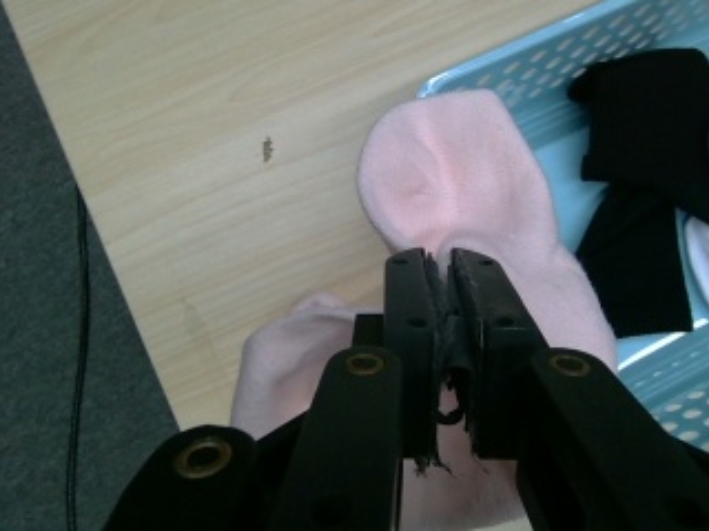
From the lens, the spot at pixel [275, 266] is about 291 millimetres away.
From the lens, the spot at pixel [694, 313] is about 274 millimetres away.
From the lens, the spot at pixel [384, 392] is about 67 millimetres away.
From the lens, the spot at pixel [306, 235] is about 292 millimetres away.
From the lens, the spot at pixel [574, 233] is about 283 millimetres away.
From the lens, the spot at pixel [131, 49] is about 310 millimetres away.
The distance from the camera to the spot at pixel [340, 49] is 304 millimetres.
